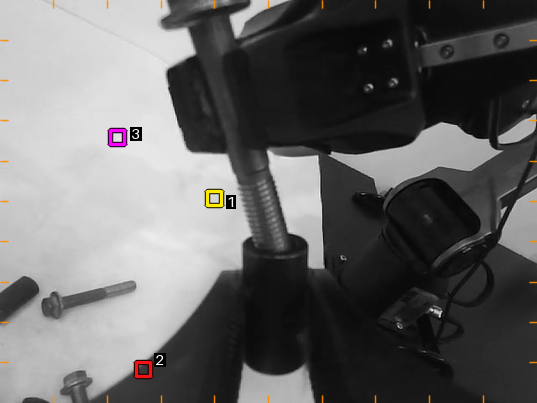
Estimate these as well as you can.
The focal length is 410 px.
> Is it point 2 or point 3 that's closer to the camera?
Point 2.
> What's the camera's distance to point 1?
Approx. 500 mm.
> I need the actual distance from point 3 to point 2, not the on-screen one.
Approx. 465 mm.
